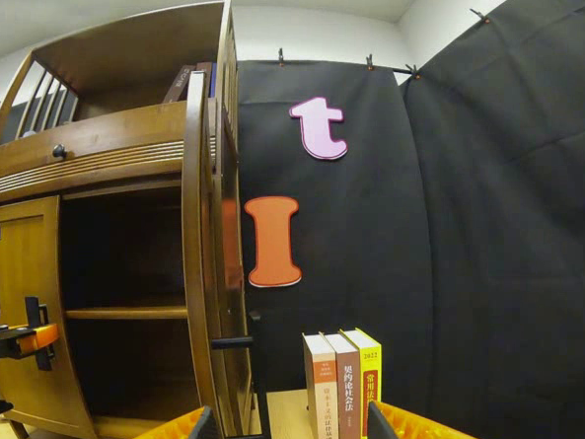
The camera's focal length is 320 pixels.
### If I'm looking through this camera, how far away is the spot at pixel (199, 298)? Measure in centimeters. Round it.
17 cm

### quick check: the spot at pixel (470, 264) or the spot at pixel (136, 164) closer to cam?
the spot at pixel (136, 164)

### distance from the spot at pixel (440, 227) to the spot at pixel (439, 317)? Measure in centimeters. Round it.
37 cm

### I want to know how far the spot at pixel (470, 264) is from the spot at pixel (457, 153). Measure in centimeters. Round it.
45 cm

### Would the spot at pixel (439, 317) be more than 190 cm from the camera in this shot? Write 1 for yes and 0 for no.
0

### The spot at pixel (469, 82): less than 200 cm from camera? Write 1 for yes and 0 for no.
1

### From where this photo was taken, how far away is the spot at pixel (440, 227)? Measure in centimeters. Round it.
107 cm

